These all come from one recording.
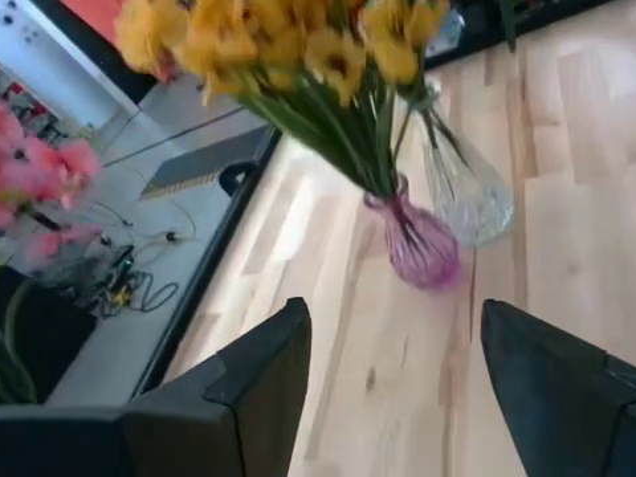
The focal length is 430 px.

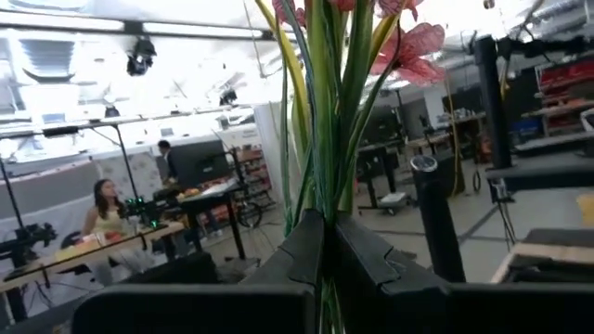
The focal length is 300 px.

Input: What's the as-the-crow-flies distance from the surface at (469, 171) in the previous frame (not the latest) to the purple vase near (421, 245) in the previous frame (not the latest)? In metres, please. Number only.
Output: 0.074
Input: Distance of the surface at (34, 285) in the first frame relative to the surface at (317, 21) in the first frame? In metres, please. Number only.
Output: 2.636
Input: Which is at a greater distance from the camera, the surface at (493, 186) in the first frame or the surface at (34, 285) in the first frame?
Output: surface at (34, 285) in the first frame
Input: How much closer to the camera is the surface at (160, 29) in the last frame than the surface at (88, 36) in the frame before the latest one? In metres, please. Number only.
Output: 2.680
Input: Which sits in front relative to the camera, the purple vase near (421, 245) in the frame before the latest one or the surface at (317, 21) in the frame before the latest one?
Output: surface at (317, 21) in the frame before the latest one
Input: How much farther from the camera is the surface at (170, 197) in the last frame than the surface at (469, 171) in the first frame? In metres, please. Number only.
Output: 2.700
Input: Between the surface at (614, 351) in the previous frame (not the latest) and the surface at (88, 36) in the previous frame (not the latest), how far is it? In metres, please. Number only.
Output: 5.898
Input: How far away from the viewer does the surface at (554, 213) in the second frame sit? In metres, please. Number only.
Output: 2.790
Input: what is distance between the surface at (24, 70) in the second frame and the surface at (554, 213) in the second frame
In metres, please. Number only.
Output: 5.313
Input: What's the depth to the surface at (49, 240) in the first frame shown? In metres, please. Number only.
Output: 3.651
